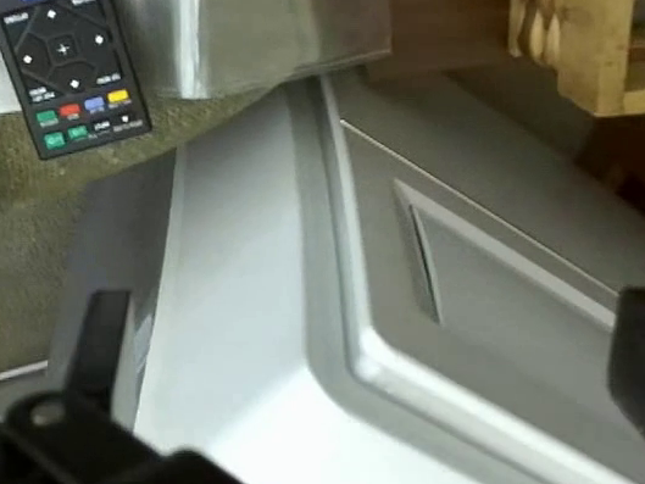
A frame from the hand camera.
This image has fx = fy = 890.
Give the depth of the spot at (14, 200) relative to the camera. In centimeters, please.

It's 39.4 cm away.

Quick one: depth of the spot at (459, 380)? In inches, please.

It's roughly 12.5 in from the lens.

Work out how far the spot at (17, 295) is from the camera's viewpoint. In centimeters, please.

114.0 cm.

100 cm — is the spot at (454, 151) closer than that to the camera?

yes

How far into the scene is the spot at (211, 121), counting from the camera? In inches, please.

That's 16.0 in.

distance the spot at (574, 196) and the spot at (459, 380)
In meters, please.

0.412 m or so.

